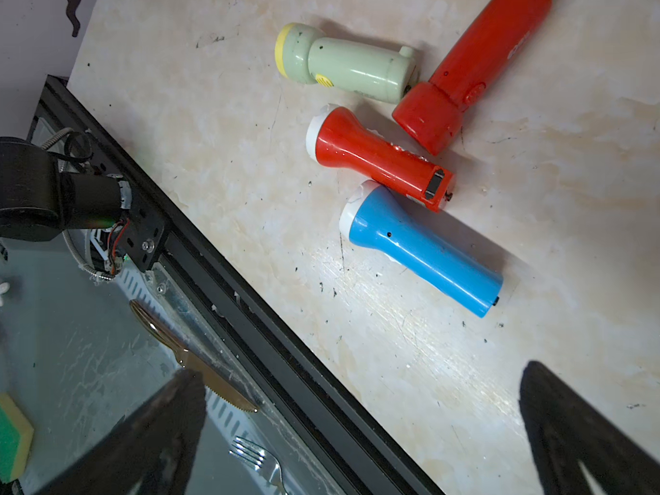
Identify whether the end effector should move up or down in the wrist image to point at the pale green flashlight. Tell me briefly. Up, in the camera frame.
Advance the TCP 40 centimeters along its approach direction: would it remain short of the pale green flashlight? No
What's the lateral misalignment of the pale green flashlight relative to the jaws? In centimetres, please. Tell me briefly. About 0.4 centimeters left, I think.
